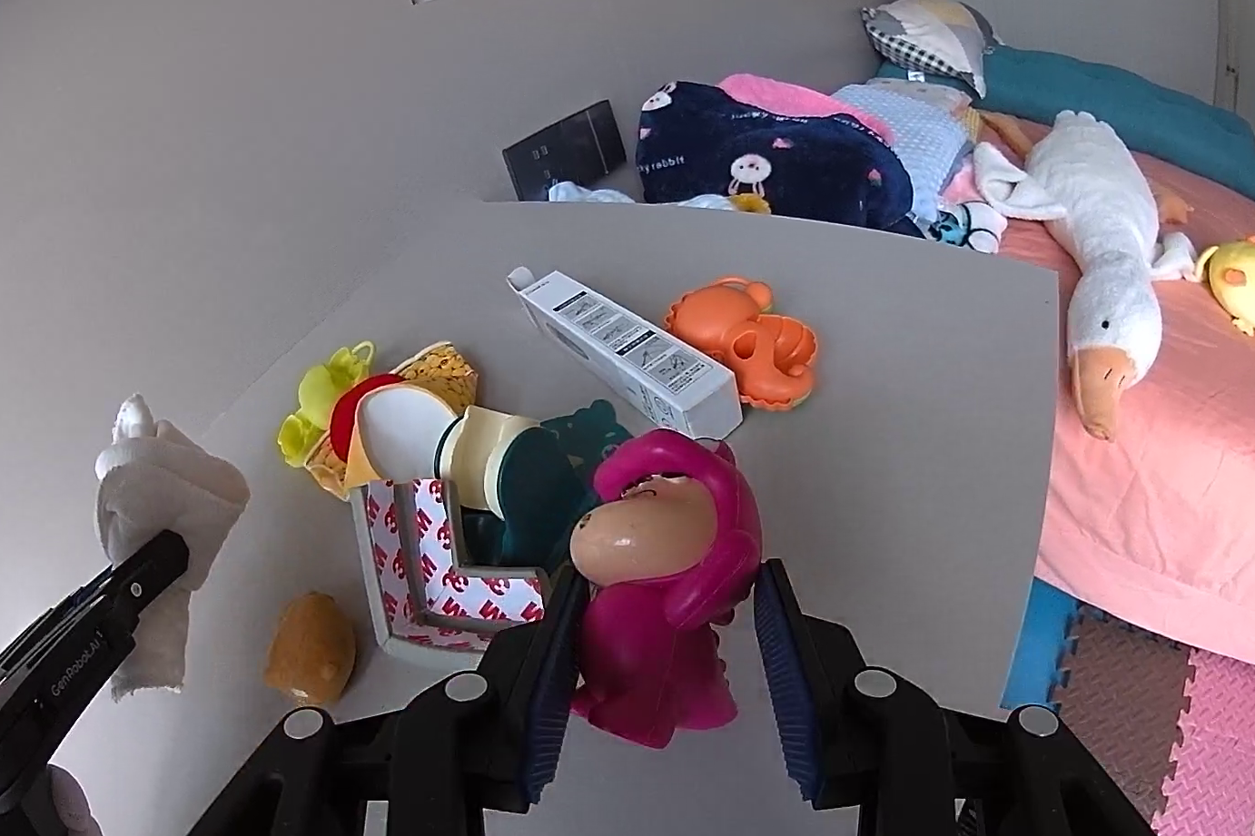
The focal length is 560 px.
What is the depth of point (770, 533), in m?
0.188
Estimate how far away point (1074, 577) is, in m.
0.717
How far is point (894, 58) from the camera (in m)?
1.284
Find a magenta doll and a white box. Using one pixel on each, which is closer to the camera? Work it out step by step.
Magenta doll: at (663, 558), depth: about 10.1 cm
White box: at (627, 349), depth: about 22.8 cm
Compare the depths: 10.1 < 22.8
Closer to the camera: magenta doll
